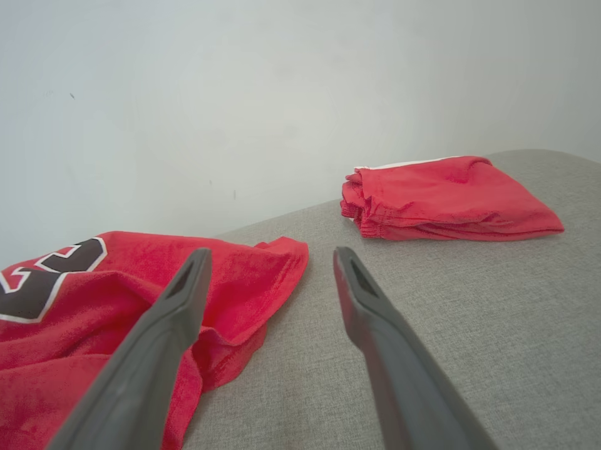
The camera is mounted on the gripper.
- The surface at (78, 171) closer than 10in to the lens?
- no
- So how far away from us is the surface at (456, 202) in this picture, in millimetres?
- Depth: 259mm.
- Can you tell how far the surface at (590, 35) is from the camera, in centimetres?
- Roughly 45.8cm.
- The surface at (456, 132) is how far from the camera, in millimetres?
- Close to 518mm.
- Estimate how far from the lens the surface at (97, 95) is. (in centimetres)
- Around 45.4cm.
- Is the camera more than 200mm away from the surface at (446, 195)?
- yes
